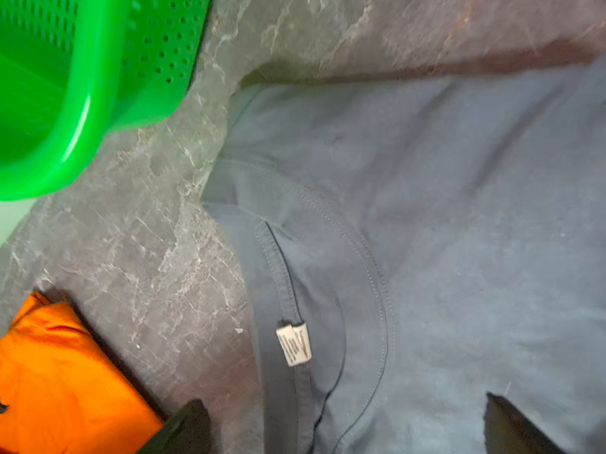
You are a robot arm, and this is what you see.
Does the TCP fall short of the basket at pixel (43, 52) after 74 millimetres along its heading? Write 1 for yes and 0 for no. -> 1
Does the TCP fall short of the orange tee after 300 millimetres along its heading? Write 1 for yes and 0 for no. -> 0
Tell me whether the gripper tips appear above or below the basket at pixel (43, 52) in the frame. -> The gripper tips appear below the basket at pixel (43, 52) in the frame.
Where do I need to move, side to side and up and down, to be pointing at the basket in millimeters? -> It needs 201 millimetres left and 95 millimetres up.
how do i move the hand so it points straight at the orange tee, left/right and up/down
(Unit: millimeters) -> Just 257 millimetres left and 175 millimetres down.
